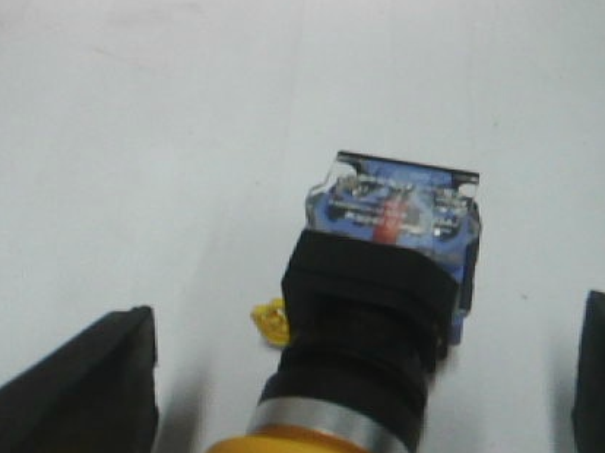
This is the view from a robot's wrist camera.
Compute the depth of the point at (x=401, y=295) in camera coordinates. Reply in plain English. The point at (x=401, y=295) appears at a camera distance of 134 mm.
Tell me the distance from the camera to the point at (x=253, y=360). Reply in plain English. The point at (x=253, y=360) has a depth from the camera of 166 mm.
Which is the more faraway one, the point at (x=525, y=414) or the point at (x=592, y=18)? Reply in plain English. Of the pair the point at (x=525, y=414) and the point at (x=592, y=18), the one farther out is the point at (x=592, y=18).
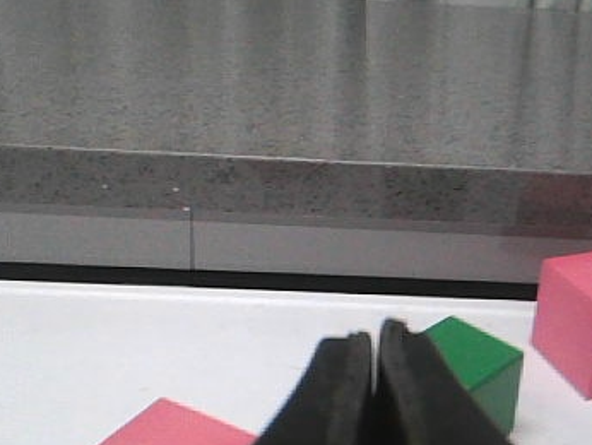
Compute the depth of the point at (x=406, y=170) in camera coordinates. Reply in plain English. The point at (x=406, y=170) appears at a camera distance of 526 mm.
Tell me the distance from the camera to the point at (x=28, y=226). Reply in plain English. The point at (x=28, y=226) has a depth from the camera of 575 mm.
Which is the more faraway one, the point at (x=329, y=433) or the point at (x=591, y=379)? Reply in plain English. Of the pair the point at (x=329, y=433) and the point at (x=591, y=379), the one farther out is the point at (x=591, y=379).
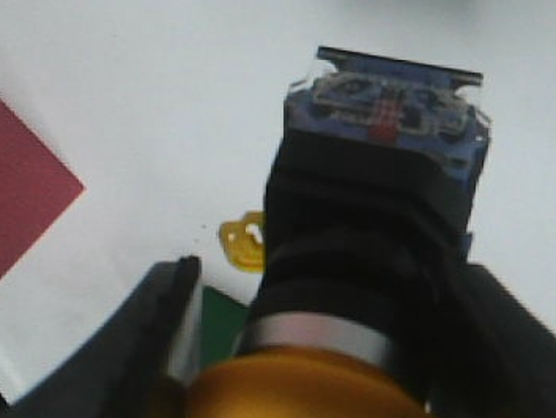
Compute the depth of the point at (x=457, y=122) in camera coordinates. Reply in plain English. The point at (x=457, y=122) appears at a camera distance of 130 mm.
Tell me the distance from the camera to the point at (x=547, y=221). Reply in plain English. The point at (x=547, y=221) has a depth from the camera of 209 mm.
Which is the more faraway one, the point at (x=539, y=264) or the point at (x=118, y=172)? Reply in plain English. Of the pair the point at (x=539, y=264) and the point at (x=118, y=172), the one farther out is the point at (x=118, y=172).
